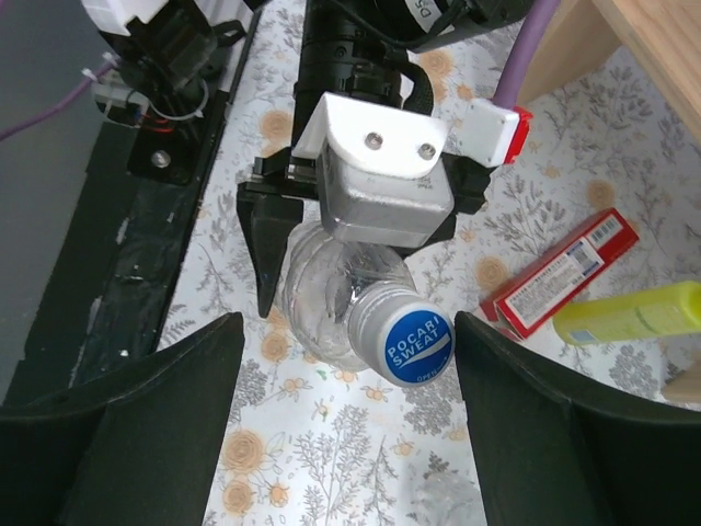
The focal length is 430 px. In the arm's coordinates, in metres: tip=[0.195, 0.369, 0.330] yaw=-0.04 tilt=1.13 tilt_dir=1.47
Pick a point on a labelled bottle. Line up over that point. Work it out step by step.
Labelled bottle: pixel (354, 309)
Where the gripper would land: (345, 324)
Error right in the image ≈ 0.004 m
Error up in the image ≈ 0.006 m
Image right, in the arm's axes = (cos(yaw), sin(yaw)) = (cos(-0.04), sin(-0.04)) = (0.999, -0.040)
Image up, in the arm's axes = (-sin(yaw), cos(yaw)) = (0.040, 0.999)
Move = error right × image right + error up × image up = 0.004 × (0.999, -0.040) + 0.006 × (0.040, 0.999) = (0.004, 0.006) m
Goal = tip + move = (0.195, 0.369) + (0.004, 0.006) = (0.199, 0.375) m
Length of the move = √(0.004² + 0.006²) = 0.007 m
Lined up to begin with (within 0.02 m)? 0.007 < 0.02, so yes
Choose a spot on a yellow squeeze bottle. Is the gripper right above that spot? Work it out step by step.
Yellow squeeze bottle: pixel (665, 311)
Where the gripper would land: (345, 324)
Error right in the image ≈ 0.274 m
Error up in the image ≈ 0.034 m
Image right, in the arm's axes = (cos(yaw), sin(yaw)) = (cos(-0.04), sin(-0.04)) = (0.999, -0.040)
Image up, in the arm's axes = (-sin(yaw), cos(yaw)) = (0.040, 0.999)
Move = error right × image right + error up × image up = 0.274 × (0.999, -0.040) + 0.034 × (0.040, 0.999) = (0.275, 0.023) m
Goal = tip + move = (0.195, 0.369) + (0.275, 0.023) = (0.470, 0.392) m
Length of the move = √(0.275² + 0.023²) = 0.276 m
Lined up (within 0.02 m)? 0.276 ≥ 0.02, so no
